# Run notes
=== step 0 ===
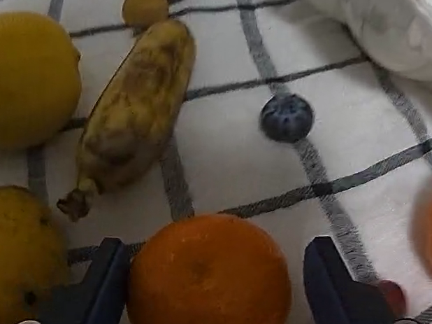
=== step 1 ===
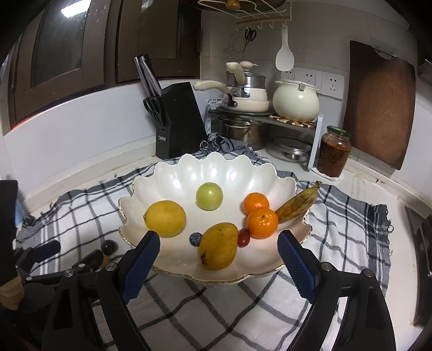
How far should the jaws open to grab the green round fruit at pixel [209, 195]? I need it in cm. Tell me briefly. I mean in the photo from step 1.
Close to 4.7 cm.
